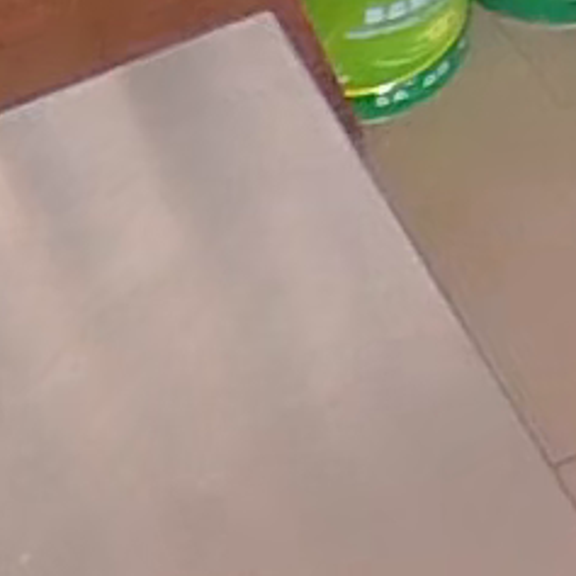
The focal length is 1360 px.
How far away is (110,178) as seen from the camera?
62.6 centimetres

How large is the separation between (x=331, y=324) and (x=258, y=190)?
81 mm

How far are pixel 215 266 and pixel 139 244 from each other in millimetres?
36

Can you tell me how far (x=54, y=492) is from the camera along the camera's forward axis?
54.6cm

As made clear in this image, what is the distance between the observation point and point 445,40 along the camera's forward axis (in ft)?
4.433

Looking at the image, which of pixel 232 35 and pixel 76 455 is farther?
pixel 232 35

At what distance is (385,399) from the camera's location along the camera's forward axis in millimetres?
549

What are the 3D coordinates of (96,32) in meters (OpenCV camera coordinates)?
(-0.152, -0.202, 1.079)

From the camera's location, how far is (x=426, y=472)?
525mm

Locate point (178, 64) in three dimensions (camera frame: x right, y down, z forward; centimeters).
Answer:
(-5.3, -10.7, 65.3)

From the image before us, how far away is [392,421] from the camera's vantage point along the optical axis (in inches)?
21.31

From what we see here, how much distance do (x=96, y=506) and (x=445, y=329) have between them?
0.155 meters

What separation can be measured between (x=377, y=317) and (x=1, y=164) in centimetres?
18.9

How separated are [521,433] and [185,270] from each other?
0.170m

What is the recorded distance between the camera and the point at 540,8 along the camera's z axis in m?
1.428

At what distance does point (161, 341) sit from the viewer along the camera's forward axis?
585 mm

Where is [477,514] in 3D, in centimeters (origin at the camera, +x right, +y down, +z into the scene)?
(7.0, 8.3, 50.7)

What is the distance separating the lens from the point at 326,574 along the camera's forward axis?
513mm

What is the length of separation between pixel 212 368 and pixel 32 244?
0.100 m

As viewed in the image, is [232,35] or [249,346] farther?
[232,35]
